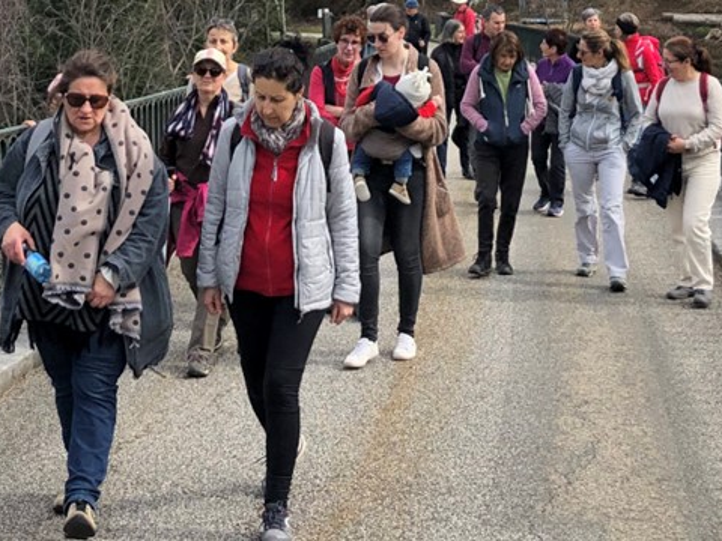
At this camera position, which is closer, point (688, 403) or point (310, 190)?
point (310, 190)

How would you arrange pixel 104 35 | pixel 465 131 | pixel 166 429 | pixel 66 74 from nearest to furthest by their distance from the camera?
pixel 66 74 < pixel 166 429 < pixel 465 131 < pixel 104 35

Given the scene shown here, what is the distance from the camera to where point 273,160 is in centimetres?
672

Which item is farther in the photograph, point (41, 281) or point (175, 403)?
point (175, 403)

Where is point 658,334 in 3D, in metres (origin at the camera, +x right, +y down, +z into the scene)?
(1.62, 0.35, 11.13)

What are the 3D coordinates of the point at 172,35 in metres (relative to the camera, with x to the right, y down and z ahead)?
(-3.25, -4.05, 35.04)

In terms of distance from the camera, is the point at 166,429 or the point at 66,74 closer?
the point at 66,74

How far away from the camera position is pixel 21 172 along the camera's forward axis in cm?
668

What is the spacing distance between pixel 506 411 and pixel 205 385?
1487mm

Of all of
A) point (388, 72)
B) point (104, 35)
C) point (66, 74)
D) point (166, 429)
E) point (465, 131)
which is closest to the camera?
point (66, 74)

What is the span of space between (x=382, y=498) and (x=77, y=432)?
1.16 m

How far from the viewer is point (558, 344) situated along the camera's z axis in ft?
35.2

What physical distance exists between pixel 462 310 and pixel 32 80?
24494 millimetres

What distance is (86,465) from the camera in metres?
6.59

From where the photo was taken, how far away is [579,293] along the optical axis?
498 inches

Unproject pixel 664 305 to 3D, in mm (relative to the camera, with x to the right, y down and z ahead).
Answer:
(1808, 211, 12170)

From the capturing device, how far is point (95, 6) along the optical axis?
34.2 m

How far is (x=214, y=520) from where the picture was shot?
22.5 feet

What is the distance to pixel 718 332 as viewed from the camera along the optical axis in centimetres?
1116

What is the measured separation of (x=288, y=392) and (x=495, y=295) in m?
6.06

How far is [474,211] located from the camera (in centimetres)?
1735

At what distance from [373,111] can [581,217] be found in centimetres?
371

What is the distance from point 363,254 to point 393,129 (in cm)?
63
